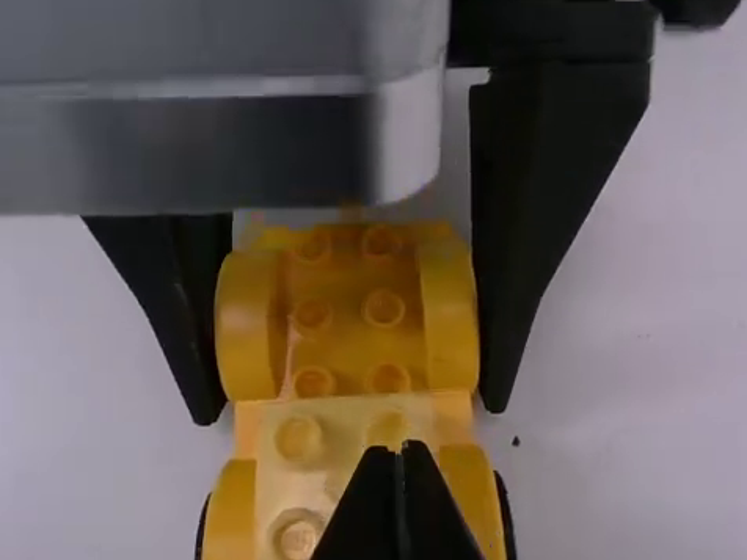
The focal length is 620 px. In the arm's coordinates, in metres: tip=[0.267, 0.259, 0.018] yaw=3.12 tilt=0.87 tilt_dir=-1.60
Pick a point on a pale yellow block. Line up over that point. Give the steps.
Pale yellow block: at (344, 452)
Where the gripper would land: (395, 496)
Offset right in the picture ≈ -0.010 m
Offset up in the picture ≈ 0.007 m
Picture right, in the arm's axes = (cos(yaw), sin(yaw)) = (cos(3.12), sin(3.12)) = (-1.000, 0.022)
Picture up, in the arm's axes = (-sin(yaw), cos(yaw)) = (-0.022, -1.000)
Move = offset right * picture right + offset up * picture up = -0.010 * (-1.000, 0.022) + 0.007 * (-0.022, -1.000) = (0.010, -0.007) m
Goal = tip + move = (0.267, 0.259) + (0.010, -0.007) = (0.277, 0.252) m
Length of the move = sqrt(0.010^2 + (-0.007)^2) = 0.012 m
Lined up to begin with (within 0.02 m)? 0.012 < 0.02, so yes
